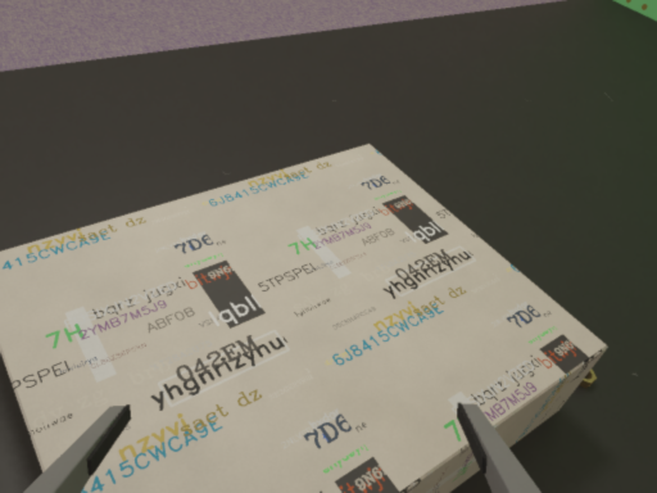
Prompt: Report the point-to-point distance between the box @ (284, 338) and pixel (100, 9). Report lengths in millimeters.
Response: 2207

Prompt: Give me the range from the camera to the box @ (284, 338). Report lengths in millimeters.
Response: 219

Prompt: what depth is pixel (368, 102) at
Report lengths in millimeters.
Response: 475

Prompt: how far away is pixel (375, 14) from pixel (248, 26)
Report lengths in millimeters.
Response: 580

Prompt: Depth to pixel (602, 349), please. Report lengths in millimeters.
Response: 237

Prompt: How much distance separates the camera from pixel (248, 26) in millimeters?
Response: 2124

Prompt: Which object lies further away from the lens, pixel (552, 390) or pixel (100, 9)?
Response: pixel (100, 9)

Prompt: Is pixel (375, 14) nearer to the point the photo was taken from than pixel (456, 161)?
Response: No.

